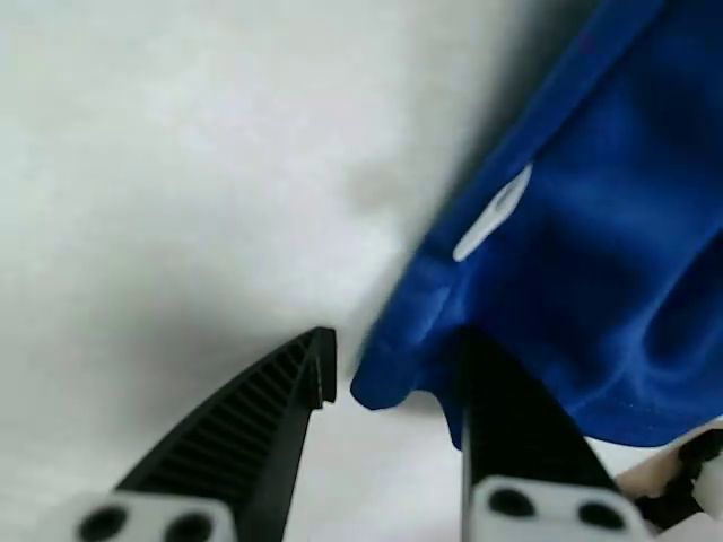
1. Which of these is closer to the viewer: point (373, 70) or point (436, 351)?
a. point (436, 351) b. point (373, 70)
b
2. Checking: how far is the blue shirt near (565, 248) from my camera right now?
a. 38.6 cm b. 11.7 cm c. 70.1 cm d. 21.3 cm
b
3. Range to point (557, 128)?
a. 17.0 cm b. 10.0 cm c. 3.5 cm d. 5.9 cm
b
4. Depth of point (199, 385) from the viewer?
a. 12.4 cm b. 6.9 cm
a
5. Please compare point (67, 68) and point (17, 333) and say which is nearer to the camera.
a. point (17, 333) b. point (67, 68)
b
6. Taking depth into account, what's the distance between point (199, 385) and the blue shirt near (565, 248)?
a. 2.1 cm b. 4.4 cm c. 9.1 cm d. 1.0 cm
c
